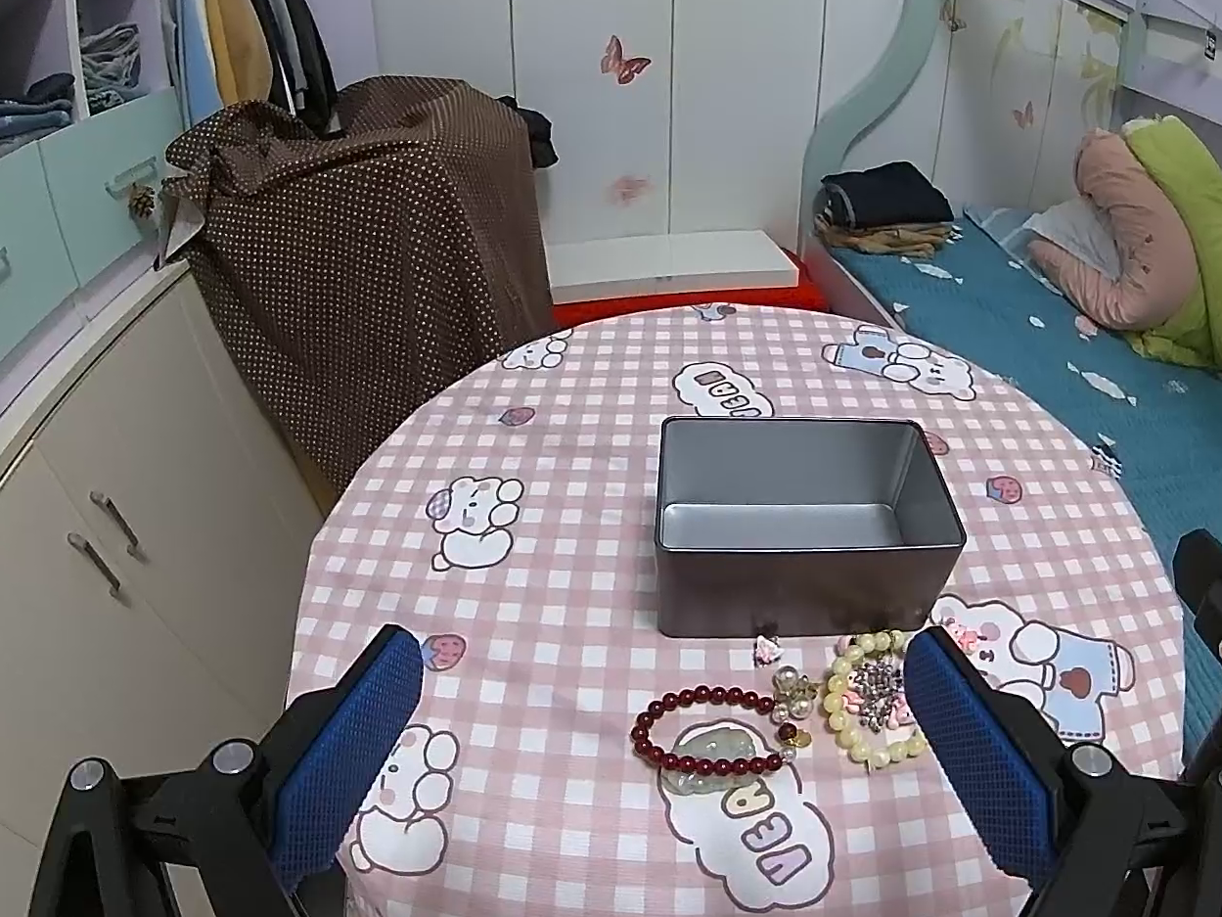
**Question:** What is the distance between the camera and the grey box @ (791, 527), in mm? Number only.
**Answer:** 346

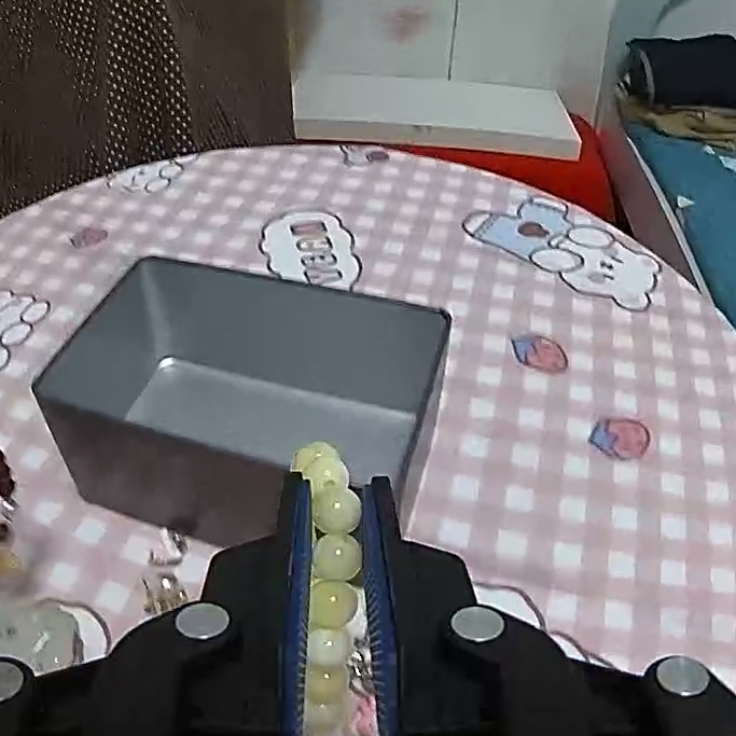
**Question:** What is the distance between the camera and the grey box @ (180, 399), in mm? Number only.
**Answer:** 318

